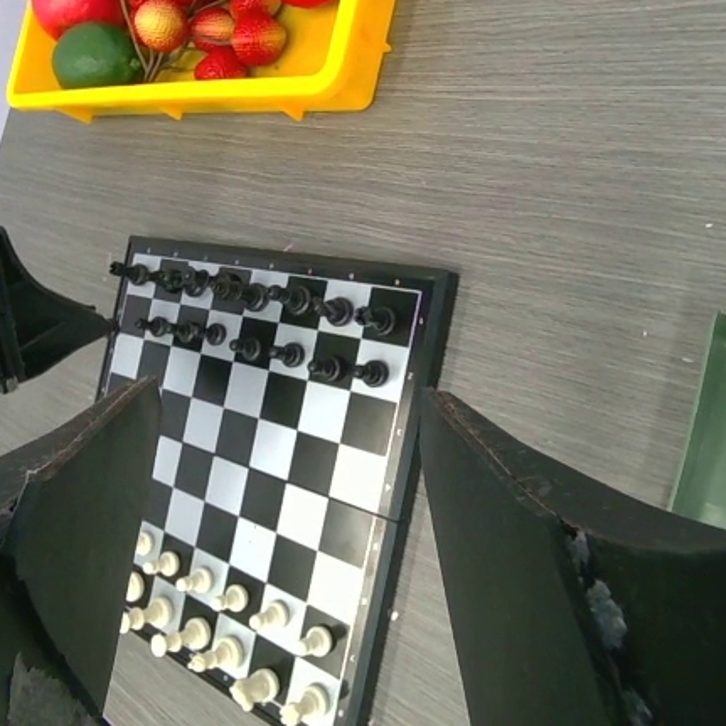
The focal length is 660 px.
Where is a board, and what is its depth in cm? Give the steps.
Location: (283, 482)
Edges: (209, 683), (294, 253)
Apparent size = sqrt((294 - 209)**2 + (683 - 253)**2) = 438 px
Actual size ~ 28.0 cm
Depth = focal length * actual size / apparent size = 660 * 28.0 / 438 = 42.2 cm
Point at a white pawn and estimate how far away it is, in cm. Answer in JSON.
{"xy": [234, 600], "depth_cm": 41.0}
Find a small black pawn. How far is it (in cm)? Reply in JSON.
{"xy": [373, 373], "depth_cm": 37.6}
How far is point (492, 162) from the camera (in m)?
0.37
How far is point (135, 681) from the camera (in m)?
0.48
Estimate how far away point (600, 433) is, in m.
0.32
